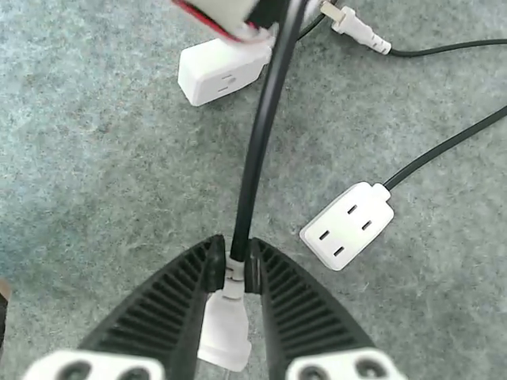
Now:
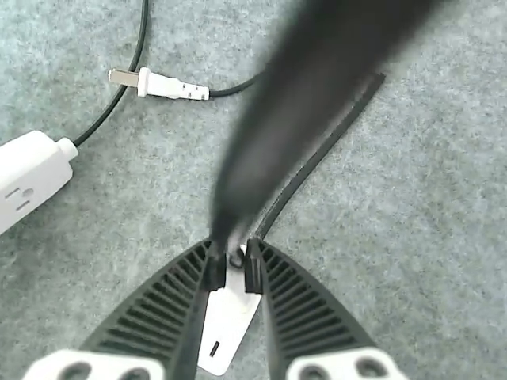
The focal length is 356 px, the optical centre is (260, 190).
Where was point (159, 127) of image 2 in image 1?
[337, 63]
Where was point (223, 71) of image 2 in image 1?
[404, 34]
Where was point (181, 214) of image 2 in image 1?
[333, 142]
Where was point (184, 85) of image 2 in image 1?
[374, 35]
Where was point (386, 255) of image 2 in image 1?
[482, 235]
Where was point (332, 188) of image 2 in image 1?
[459, 167]
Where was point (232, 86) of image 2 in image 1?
[408, 50]
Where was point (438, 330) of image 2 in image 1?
[497, 303]
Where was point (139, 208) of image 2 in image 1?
[301, 125]
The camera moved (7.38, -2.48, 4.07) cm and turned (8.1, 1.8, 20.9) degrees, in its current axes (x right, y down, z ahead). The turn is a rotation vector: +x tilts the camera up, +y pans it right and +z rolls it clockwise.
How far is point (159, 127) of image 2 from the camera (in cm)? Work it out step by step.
Match in image 1: (337, 63)
Lens distortion: small
Without the rotation = (337, 63) rotated by (-8.1, -1.8, -20.9) degrees = (283, 101)
Disparity in x = 283 - 159 = 124 px
Pixels from centre = 283 - 260 = 23 px
Depth = (focal length × move right - pixels from centre × move ahead) / disparity = (356 × 7.38 - 23 × 4.07) / 124 = (2627.28 - 93.61) / 124 = 2533.67 / 124 = 20.4 cm
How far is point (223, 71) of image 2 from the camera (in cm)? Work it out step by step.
Match in image 1: (404, 34)
Lens distortion: small
Without the rotation = (404, 34) rotated by (-8.1, -1.8, -20.9) degrees = (332, 55)
Disparity in x = 332 - 223 = 109 px
Pixels from centre = 332 - 260 = 72 px
Depth = (focal length × move right - pixels from centre × move ahead) / disparity = (356 × 7.38 - 72 × 4.07) / 109 = (2627.28 - 293.04) / 109 = 2334.24 / 109 = 21.4 cm
